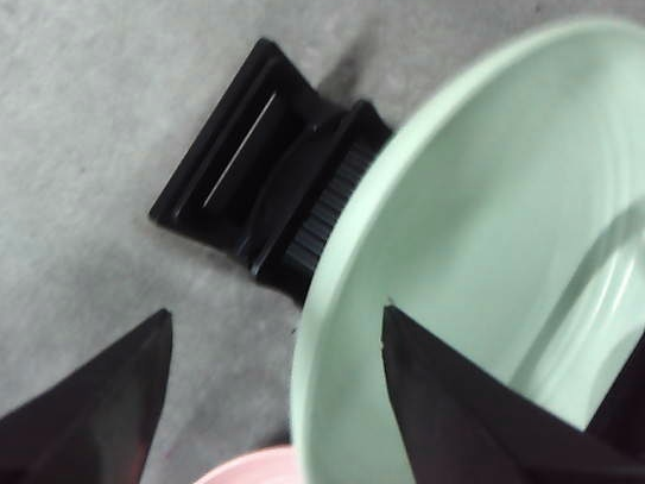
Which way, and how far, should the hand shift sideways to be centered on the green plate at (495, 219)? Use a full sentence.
Measured left/right from the fingertips, the green plate at (495, 219) sits 79 mm to the right.
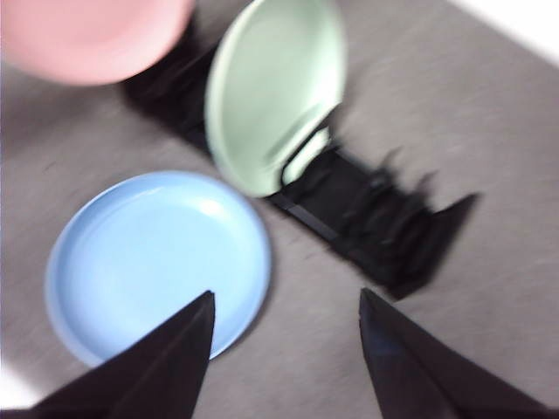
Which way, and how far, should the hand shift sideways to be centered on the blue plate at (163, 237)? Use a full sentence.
Measured left/right from the fingertips, the blue plate at (163, 237) sits 129 mm to the left.
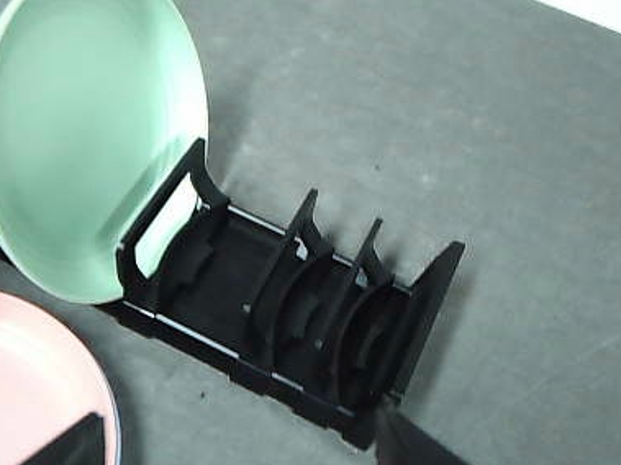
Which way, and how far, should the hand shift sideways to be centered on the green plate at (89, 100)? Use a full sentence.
Measured left/right from the fingertips, the green plate at (89, 100) sits 91 mm to the left.
